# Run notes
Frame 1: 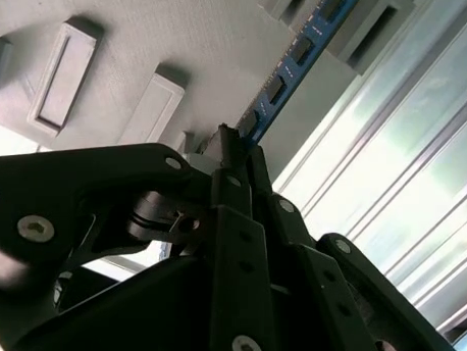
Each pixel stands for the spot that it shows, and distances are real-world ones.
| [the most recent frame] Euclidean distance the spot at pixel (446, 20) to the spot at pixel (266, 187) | 0.14 m |
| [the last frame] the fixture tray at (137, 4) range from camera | 0.19 m |
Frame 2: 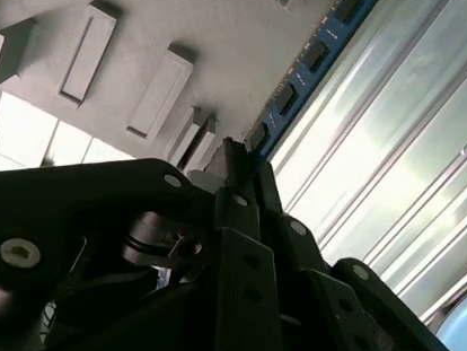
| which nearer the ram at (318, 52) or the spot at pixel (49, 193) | the spot at pixel (49, 193) |
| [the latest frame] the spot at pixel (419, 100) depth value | 0.28 m |
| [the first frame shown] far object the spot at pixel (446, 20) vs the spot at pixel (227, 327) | the spot at pixel (446, 20) |
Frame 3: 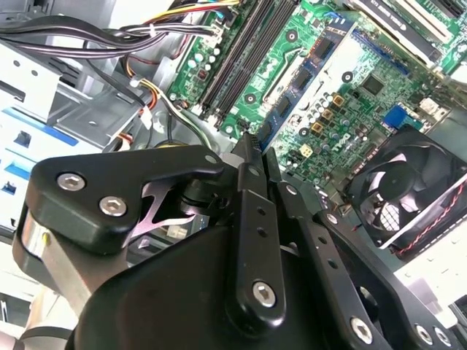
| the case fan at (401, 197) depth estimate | 0.25 m |
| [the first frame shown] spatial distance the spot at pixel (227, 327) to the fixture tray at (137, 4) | 0.17 m |
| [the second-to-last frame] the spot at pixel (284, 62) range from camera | 0.26 m |
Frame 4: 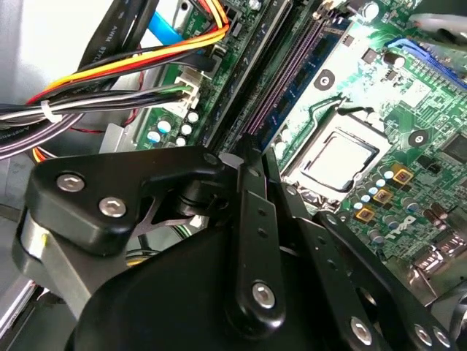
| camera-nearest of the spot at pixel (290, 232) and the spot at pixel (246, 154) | the spot at pixel (290, 232) |
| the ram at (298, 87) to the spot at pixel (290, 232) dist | 0.08 m |
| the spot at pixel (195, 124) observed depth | 0.17 m |
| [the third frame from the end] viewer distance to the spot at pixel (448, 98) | 0.28 m |
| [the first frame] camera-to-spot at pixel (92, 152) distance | 0.10 m |
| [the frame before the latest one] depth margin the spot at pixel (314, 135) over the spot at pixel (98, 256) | 0.27 m |
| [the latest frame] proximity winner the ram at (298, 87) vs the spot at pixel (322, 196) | the ram at (298, 87) |
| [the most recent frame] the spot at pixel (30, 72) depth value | 0.18 m |
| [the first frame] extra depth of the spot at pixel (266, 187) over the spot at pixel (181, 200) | 0.03 m |
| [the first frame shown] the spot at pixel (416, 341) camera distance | 0.10 m |
